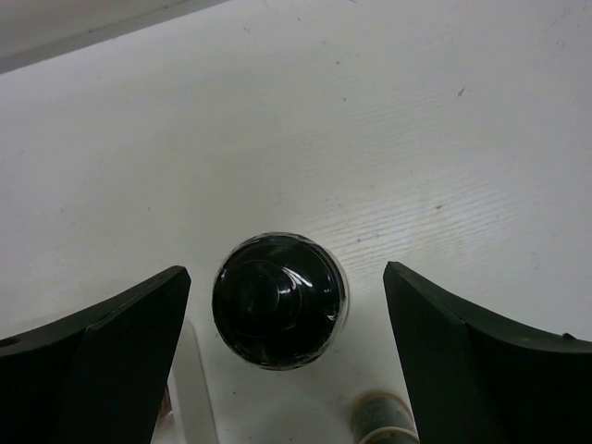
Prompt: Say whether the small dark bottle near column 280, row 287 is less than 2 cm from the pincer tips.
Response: No.

